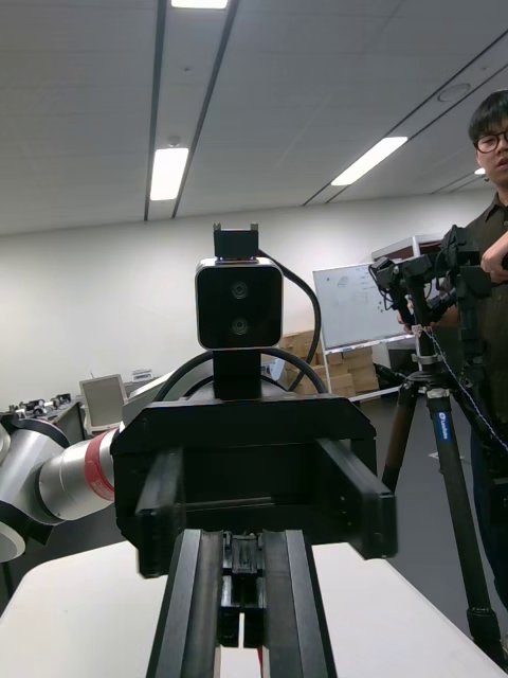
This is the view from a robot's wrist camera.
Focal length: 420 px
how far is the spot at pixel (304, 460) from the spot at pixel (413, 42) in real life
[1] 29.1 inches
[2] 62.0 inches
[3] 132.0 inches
[3] 132.0 inches
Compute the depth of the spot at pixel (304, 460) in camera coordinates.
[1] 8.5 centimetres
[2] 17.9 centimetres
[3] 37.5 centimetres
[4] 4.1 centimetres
[2] 17.9 centimetres
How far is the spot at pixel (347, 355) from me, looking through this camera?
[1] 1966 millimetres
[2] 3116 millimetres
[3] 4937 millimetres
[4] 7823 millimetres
[3] 4937 millimetres
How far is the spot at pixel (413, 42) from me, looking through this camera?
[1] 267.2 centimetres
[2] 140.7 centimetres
[1] 267.2 centimetres
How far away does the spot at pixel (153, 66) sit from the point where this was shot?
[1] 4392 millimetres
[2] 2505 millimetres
[2] 2505 millimetres
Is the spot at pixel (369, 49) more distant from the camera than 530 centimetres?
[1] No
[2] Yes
[1] No
